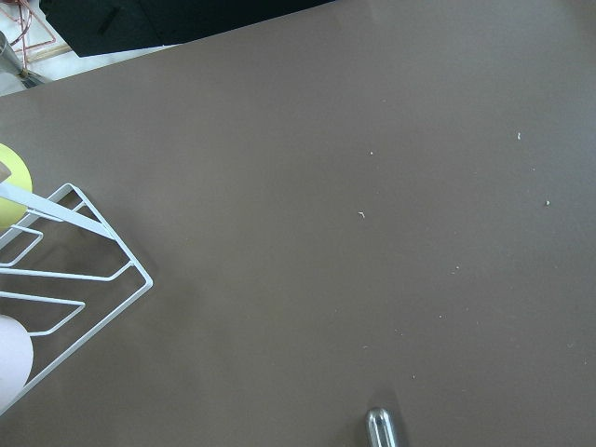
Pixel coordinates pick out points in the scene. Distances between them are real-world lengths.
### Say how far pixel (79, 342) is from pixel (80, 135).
approximately 208mm

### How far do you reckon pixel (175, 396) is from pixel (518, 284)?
approximately 330mm

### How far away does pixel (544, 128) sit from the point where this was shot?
approximately 433mm

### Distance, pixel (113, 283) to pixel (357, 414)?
approximately 257mm

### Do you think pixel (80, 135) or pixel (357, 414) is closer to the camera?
pixel (357, 414)

